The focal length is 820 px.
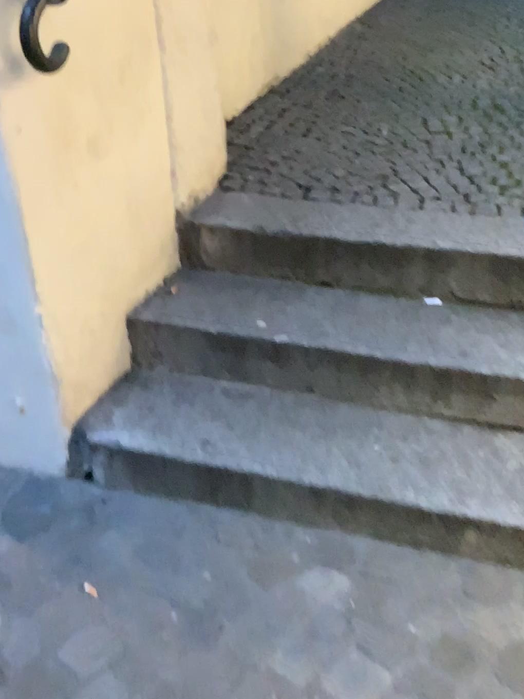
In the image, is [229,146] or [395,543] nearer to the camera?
[395,543]

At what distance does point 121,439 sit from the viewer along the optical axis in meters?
1.86

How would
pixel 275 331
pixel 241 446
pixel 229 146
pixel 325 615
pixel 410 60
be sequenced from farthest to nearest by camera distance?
pixel 410 60, pixel 229 146, pixel 275 331, pixel 241 446, pixel 325 615

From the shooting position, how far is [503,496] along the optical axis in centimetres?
167

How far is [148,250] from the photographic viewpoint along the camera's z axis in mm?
2124

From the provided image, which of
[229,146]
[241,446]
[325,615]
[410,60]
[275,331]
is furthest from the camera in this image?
[410,60]

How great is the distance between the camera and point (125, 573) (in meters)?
1.67

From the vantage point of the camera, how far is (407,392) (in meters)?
1.88

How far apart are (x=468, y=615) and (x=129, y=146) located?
129cm

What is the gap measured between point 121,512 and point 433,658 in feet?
2.37

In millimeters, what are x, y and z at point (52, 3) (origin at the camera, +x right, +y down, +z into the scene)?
(-419, -691, 1617)

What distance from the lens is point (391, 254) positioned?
2.05 m

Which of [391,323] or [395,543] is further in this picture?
[391,323]

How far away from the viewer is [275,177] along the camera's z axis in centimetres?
246

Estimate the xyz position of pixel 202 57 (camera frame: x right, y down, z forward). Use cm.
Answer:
(-16, -80, 223)

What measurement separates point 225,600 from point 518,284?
3.37 feet

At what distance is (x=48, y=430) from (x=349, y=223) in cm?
91

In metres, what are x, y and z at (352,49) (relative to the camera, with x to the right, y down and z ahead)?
(0.43, -1.40, 3.78)

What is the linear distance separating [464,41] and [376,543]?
10.0 feet

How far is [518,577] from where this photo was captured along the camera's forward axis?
159 centimetres

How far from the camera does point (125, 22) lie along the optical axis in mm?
1888

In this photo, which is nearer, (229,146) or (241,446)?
(241,446)

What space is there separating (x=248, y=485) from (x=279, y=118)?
1549 millimetres
